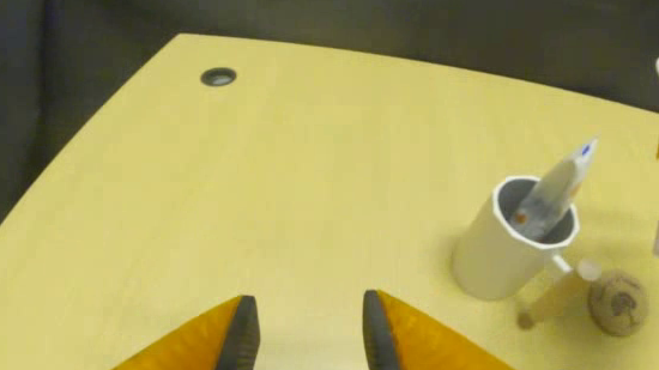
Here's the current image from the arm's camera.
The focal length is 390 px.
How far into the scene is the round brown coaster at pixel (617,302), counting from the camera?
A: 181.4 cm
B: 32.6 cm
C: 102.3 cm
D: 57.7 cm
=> B
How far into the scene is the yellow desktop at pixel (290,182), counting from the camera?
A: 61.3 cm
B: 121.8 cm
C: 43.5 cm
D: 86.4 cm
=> C
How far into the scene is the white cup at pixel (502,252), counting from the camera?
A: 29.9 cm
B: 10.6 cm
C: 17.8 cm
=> A
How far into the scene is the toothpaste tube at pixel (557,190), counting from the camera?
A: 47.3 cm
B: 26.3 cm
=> B
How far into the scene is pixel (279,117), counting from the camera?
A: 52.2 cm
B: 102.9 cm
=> A
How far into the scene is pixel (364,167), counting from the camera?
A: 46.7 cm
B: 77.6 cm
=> A
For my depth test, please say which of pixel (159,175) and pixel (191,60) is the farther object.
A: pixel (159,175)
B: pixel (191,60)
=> B
